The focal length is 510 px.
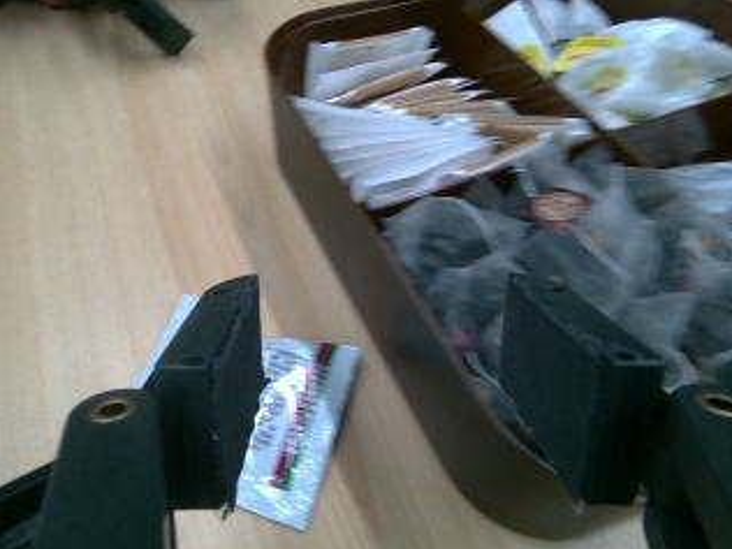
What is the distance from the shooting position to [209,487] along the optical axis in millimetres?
72

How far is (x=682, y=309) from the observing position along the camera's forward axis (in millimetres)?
168

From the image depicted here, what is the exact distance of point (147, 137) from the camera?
284 mm

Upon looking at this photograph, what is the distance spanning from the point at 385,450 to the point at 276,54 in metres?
0.19

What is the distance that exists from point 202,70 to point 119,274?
16.5 centimetres

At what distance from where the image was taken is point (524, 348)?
0.09m

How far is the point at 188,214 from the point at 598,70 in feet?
0.71

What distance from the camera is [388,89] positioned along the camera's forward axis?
26.3cm

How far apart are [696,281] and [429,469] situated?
11.4 cm

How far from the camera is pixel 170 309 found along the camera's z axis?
0.22m

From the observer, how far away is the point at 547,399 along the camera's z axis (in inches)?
3.41

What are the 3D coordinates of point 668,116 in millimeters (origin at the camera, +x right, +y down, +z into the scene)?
(139, -72, 238)

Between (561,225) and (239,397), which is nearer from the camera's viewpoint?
(239,397)

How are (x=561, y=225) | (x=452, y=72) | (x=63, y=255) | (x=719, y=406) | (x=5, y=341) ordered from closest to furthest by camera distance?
(x=719, y=406)
(x=561, y=225)
(x=5, y=341)
(x=63, y=255)
(x=452, y=72)

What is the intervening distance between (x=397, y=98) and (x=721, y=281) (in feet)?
0.53

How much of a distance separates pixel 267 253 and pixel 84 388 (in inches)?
3.83

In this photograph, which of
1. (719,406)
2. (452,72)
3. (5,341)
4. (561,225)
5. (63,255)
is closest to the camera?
(719,406)

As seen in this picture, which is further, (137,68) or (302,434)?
(137,68)

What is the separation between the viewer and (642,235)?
186 mm

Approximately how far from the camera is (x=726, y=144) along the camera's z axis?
0.29m

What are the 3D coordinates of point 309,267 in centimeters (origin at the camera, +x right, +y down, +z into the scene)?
(-2.7, -0.3, 23.8)

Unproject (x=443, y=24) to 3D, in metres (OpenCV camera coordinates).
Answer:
(0.044, -0.143, 0.290)

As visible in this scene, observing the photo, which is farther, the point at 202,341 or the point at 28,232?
the point at 28,232
